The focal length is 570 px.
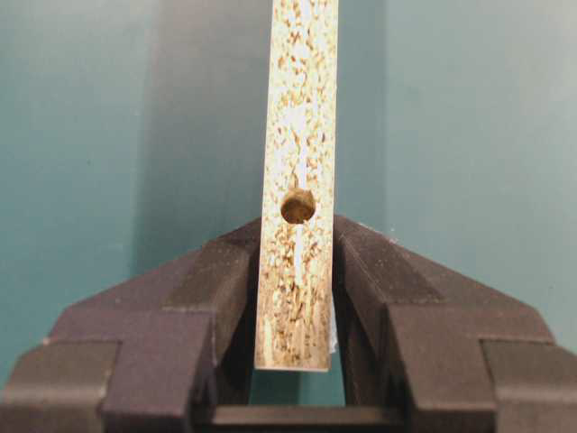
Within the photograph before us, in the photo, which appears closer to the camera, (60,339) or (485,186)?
(60,339)

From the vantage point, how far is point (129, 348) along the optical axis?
2.99 inches

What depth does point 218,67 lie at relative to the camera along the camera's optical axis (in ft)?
0.599

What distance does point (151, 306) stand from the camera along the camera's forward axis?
3.40 inches

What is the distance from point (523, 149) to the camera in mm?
175

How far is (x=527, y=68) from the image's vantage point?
7.14 inches

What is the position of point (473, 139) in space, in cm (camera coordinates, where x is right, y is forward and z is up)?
(6.0, 17.6, 2.3)

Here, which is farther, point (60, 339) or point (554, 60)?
point (554, 60)

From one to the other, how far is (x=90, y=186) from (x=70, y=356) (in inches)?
4.29

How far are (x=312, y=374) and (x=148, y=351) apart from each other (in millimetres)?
96

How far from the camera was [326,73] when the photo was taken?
0.503 ft

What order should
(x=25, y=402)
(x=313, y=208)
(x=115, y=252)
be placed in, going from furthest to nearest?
(x=115, y=252), (x=313, y=208), (x=25, y=402)

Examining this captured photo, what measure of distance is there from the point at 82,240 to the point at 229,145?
0.172 ft

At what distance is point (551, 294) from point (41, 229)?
152 millimetres

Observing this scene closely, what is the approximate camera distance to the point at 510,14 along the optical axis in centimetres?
18.5

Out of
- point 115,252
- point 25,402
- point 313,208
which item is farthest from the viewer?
point 115,252

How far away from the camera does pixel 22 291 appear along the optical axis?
168 millimetres

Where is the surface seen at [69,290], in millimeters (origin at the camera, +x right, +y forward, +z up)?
(-61, 168, -23)

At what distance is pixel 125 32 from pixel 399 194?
4.02 inches

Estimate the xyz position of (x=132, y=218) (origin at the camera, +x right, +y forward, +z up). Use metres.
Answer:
(-0.044, 0.172, -0.002)

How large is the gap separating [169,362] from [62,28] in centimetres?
14.9

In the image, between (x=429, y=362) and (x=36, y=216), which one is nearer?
(x=429, y=362)

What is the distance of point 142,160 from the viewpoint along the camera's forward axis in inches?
6.95
